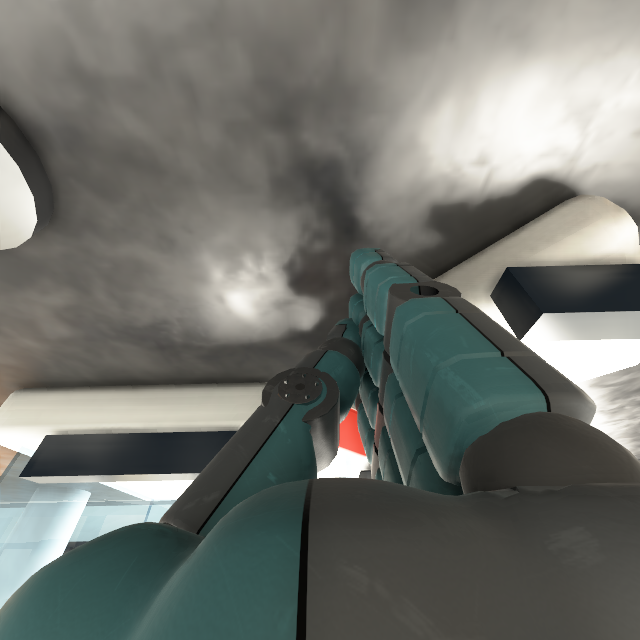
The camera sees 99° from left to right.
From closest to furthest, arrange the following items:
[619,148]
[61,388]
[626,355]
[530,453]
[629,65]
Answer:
1. [530,453]
2. [629,65]
3. [619,148]
4. [626,355]
5. [61,388]

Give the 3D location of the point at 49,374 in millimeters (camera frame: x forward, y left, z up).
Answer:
(304, 302, -61)

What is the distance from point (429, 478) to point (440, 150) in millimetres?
157

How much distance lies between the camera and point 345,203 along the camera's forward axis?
0.166 metres

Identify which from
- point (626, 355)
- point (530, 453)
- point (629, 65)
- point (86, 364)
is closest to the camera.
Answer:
point (530, 453)

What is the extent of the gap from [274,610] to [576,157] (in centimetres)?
22.3

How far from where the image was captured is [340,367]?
0.413ft

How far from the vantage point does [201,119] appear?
135 mm

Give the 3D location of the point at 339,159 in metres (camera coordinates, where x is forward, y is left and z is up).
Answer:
(0.149, -0.011, 0.088)

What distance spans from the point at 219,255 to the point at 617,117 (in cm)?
23.4

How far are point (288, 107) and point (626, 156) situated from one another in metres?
0.185

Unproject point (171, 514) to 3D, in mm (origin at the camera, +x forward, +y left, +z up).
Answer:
(71, 39, -51)

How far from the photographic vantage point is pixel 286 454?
0.086 meters

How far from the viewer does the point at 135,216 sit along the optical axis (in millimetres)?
171

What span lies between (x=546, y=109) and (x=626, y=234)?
0.245ft

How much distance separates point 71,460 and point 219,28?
1.159ft

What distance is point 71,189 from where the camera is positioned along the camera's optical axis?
0.158 m

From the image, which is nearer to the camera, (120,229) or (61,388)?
(120,229)

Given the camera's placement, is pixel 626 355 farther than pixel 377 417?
Yes

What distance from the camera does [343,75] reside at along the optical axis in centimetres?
12.3

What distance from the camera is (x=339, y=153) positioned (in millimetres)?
146

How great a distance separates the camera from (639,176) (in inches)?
6.19
